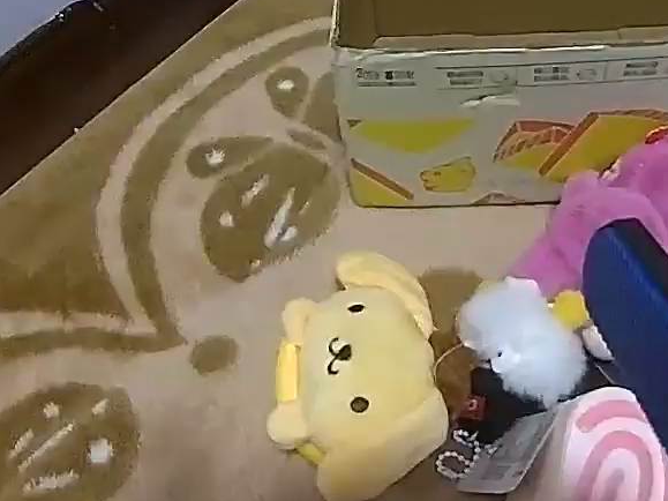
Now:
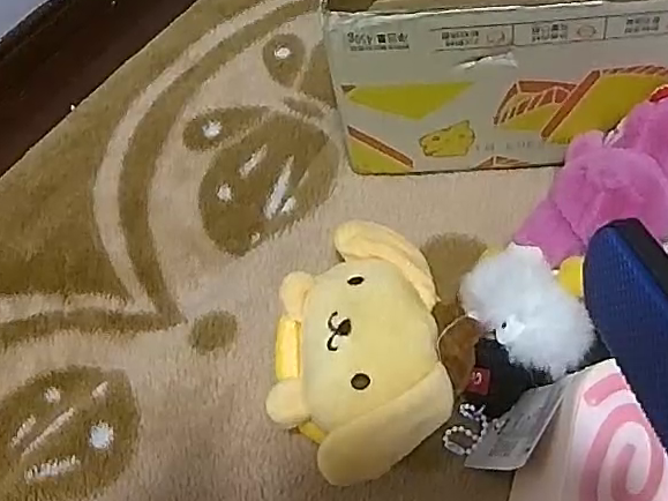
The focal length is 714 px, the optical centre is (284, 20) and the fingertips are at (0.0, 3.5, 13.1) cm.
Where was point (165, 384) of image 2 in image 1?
[165, 403]
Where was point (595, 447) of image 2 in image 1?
[585, 472]
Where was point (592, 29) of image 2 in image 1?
[592, 72]
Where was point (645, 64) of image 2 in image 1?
[642, 107]
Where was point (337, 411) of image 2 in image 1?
[336, 433]
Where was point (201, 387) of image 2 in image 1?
[201, 407]
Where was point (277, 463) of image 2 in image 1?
[275, 482]
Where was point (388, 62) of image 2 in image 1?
[394, 98]
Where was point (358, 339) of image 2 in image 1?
[357, 364]
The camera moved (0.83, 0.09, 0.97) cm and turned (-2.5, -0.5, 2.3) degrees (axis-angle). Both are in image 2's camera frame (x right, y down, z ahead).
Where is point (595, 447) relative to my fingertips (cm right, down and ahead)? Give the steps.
Same point in image 1: (585, 472)
Lens distortion: too large to triangulate
Depth by eye ≈ 18.3 cm
Right of the camera ≈ 10.0 cm
Down from the camera ≈ 13.7 cm
Offset = (right, down, depth) − fingertips = (10.0, 13.7, 18.3) − (0.0, 3.5, 13.1) = (10.0, 10.2, 5.2) cm
Between the fingers? no
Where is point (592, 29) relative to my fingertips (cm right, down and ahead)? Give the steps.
Same point in image 1: (592, 72)
Lens distortion: too large to triangulate
Depth by eye ≈ 27.8 cm
Right of the camera ≈ 12.8 cm
Down from the camera ≈ 0.4 cm
Offset = (right, down, depth) − fingertips = (12.8, 0.4, 27.8) − (0.0, 3.5, 13.1) = (12.8, -3.1, 14.7) cm
Between the fingers? no
